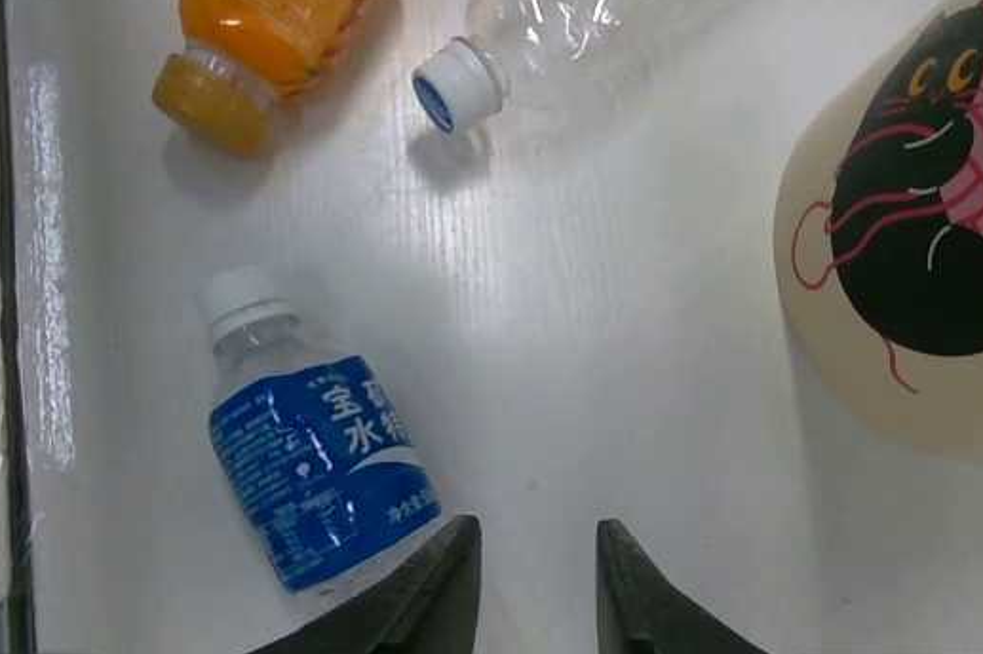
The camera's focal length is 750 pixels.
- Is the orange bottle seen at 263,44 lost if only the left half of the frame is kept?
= no
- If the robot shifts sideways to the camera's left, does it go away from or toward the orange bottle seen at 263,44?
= toward
